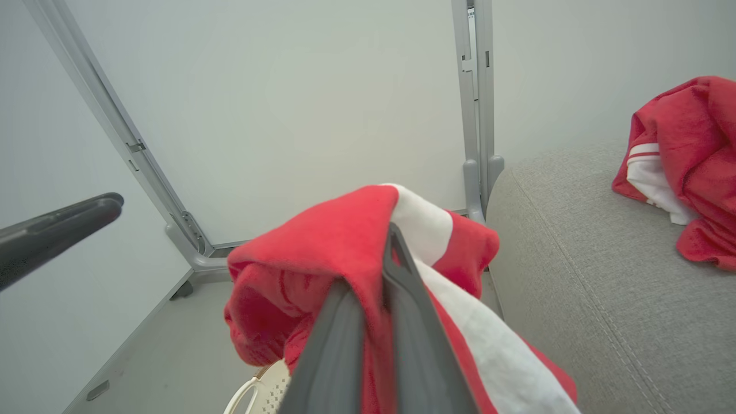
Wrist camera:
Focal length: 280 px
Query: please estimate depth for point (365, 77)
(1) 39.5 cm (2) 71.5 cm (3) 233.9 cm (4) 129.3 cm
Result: (2)
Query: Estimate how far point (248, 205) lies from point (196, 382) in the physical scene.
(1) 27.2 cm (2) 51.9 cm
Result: (2)
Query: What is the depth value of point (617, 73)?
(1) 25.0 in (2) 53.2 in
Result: (1)
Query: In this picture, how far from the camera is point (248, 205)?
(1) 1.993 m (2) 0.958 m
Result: (2)
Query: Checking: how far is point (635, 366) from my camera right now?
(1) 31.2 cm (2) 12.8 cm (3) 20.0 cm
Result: (3)
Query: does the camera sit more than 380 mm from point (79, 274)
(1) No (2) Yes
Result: (2)
